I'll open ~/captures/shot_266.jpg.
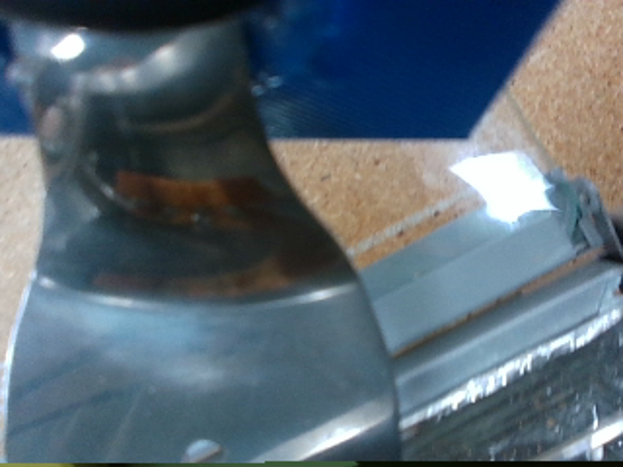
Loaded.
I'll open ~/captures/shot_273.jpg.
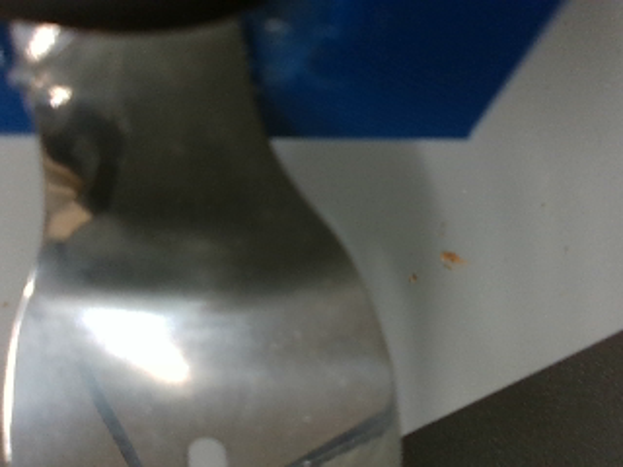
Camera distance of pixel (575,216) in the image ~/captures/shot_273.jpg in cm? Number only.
13.3
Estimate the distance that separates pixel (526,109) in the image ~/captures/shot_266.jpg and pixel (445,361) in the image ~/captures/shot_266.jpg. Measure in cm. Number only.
12.2
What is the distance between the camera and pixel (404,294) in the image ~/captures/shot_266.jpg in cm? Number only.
15.2
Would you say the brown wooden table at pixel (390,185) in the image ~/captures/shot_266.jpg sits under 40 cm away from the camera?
Yes.
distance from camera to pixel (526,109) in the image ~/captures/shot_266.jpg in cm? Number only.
22.3
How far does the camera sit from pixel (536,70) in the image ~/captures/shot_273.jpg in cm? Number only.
11.9
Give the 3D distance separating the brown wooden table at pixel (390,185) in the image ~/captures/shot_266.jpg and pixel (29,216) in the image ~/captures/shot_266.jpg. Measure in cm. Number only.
13.1
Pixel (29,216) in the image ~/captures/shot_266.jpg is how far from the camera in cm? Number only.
21.7
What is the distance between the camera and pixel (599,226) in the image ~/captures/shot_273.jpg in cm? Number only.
13.5
